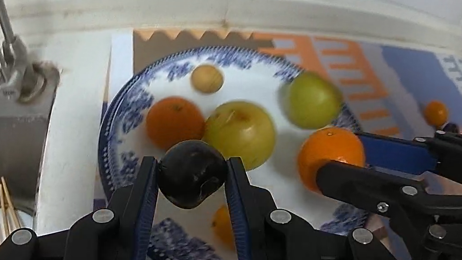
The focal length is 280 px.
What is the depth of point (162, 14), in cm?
30.1
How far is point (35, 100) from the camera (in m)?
0.24
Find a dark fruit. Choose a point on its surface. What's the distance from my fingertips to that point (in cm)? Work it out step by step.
Where the fingertips would meet: at (190, 166), depth ≈ 13.1 cm
Dark fruit: at (193, 169), depth ≈ 10.7 cm
Ahead = object depth − fingertip depth = 10.7 − 13.1 = -2.4 cm
Right of the fingertips ≈ 0.1 cm
Down from the fingertips ≈ -0.5 cm
Total distance = √(ahead² + right² + down²) = √((-2.4)² + 0.1² + (-0.5)²) = 2.5 cm
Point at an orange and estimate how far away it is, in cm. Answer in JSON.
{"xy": [332, 143], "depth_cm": 12.5}
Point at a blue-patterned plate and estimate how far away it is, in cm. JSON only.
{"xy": [183, 242], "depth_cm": 14.6}
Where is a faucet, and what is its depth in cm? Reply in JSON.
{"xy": [23, 78], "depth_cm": 22.5}
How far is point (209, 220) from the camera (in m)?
0.16
